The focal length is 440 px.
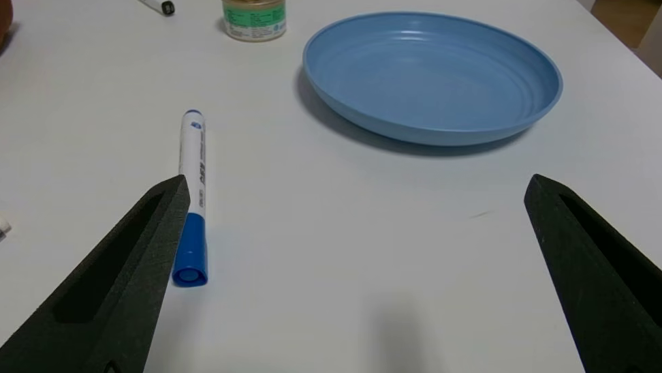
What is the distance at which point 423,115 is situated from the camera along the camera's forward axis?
34.5 centimetres

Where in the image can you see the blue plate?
(432,82)

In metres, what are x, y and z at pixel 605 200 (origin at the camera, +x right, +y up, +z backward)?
(0.176, -0.009, -0.287)

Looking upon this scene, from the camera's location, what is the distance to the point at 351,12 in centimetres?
50.4

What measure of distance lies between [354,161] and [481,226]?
0.093 meters

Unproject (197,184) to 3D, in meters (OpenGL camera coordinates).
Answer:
(-0.081, 0.001, -0.264)

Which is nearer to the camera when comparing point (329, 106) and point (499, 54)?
point (329, 106)

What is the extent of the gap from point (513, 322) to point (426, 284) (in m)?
0.045

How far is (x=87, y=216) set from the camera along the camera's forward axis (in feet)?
0.833

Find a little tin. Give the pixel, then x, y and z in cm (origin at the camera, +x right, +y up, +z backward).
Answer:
[254, 13], at (-7.2, 16.1, -41.8)

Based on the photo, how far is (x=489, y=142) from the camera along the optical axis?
33.0 cm

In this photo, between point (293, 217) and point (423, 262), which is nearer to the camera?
point (423, 262)

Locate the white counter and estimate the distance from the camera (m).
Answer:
(314, 363), 0.194 m

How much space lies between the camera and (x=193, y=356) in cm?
19.3

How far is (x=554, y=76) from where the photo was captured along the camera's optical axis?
0.354 metres

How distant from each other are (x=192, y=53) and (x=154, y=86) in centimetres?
6.5

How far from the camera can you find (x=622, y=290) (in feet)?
0.261

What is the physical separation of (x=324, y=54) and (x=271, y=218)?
18.4 centimetres

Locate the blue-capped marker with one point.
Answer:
(193, 192)

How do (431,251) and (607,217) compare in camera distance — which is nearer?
(431,251)

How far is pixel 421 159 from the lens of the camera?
1.015 ft
